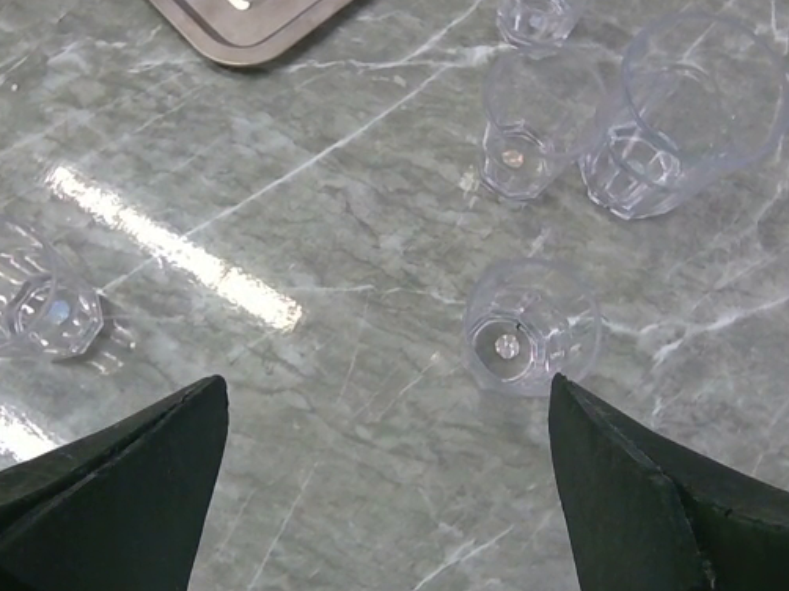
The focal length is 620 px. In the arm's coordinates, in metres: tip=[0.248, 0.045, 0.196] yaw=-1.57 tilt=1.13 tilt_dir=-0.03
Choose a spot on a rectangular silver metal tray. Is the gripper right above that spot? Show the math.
Rectangular silver metal tray: at (242, 0)
Where the gripper would land: (378, 437)
Error right in the image ≈ -0.089 m
Error up in the image ≈ 0.271 m
Image right, in the arm's axes = (cos(yaw), sin(yaw)) = (cos(-1.57), sin(-1.57)) = (0.001, -1.000)
Image up, in the arm's axes = (-sin(yaw), cos(yaw)) = (1.000, 0.001)
Move = error right · image right + error up · image up = -0.089 · (0.001, -1.000) + 0.271 · (1.000, 0.001) = (0.271, 0.089) m
Goal = tip + move = (0.248, 0.045) + (0.271, 0.089) = (0.519, 0.134) m
Distance to move = √(0.271² + 0.089²) = 0.285 m
Lined up (within 0.02 m)? 0.285 ≥ 0.02, so no
